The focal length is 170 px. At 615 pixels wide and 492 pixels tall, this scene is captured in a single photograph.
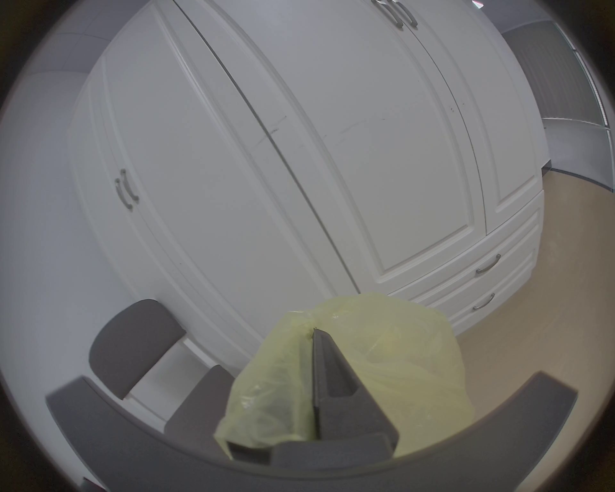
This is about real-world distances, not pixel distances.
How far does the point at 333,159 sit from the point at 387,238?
194mm

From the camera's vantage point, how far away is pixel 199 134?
0.255 m

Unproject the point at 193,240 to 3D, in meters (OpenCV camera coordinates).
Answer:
(-0.274, -0.015, 0.348)

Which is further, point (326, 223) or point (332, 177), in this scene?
point (326, 223)

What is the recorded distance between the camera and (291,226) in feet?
1.076

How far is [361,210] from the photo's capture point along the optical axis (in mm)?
310

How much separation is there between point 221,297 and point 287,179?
1.153ft

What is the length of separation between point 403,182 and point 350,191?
0.109 meters

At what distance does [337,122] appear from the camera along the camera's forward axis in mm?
247

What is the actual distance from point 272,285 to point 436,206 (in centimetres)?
41.5

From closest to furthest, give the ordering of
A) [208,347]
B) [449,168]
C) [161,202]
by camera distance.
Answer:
1. [449,168]
2. [161,202]
3. [208,347]

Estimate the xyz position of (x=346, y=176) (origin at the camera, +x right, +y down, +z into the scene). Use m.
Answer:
(0.071, -0.128, 0.286)

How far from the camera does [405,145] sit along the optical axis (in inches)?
10.03

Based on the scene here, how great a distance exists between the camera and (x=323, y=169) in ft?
0.926

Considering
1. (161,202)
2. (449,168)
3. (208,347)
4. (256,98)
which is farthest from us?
(208,347)

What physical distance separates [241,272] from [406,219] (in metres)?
0.387

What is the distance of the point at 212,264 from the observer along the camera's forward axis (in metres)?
0.372

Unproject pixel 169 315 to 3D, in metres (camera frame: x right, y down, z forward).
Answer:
(-0.479, 0.238, 0.445)

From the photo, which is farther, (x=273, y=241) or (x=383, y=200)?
(x=273, y=241)

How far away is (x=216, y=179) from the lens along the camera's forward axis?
293 mm

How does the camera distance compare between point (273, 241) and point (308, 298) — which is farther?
point (308, 298)

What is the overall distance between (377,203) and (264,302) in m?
0.355

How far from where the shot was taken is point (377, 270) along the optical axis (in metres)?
0.360
